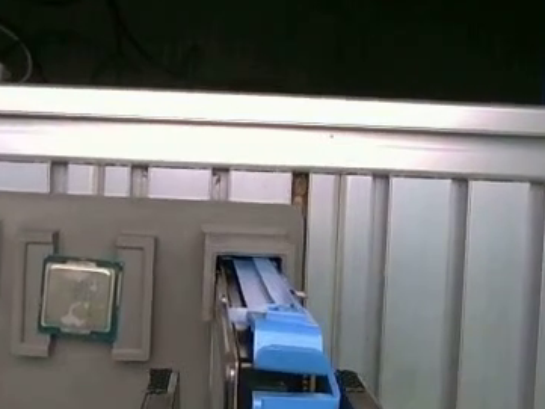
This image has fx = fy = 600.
> Between the disk near (284, 396) and the grey tray near (43, 216), what's the distance? No need to be exact.
~7 inches
> Can you measure the surface at (118, 12) to the ribbed metal table near (526, 293)? No need to be exact.
~38 inches
> Which one is deeper in the image, the disk near (284, 396) or the ribbed metal table near (526, 293)?
the ribbed metal table
> depth from camera for the chip near (79, 296)
No need to be exact.
~11 inches
> which one closer to camera, the surface at (503, 62) or the surface at (107, 228)?
the surface at (107, 228)
> Is the surface at (518, 132) more remote from the camera than the surface at (118, 12)?
no
> Find the depth of the grey tray near (43, 216). No need to be exact.
~11 inches
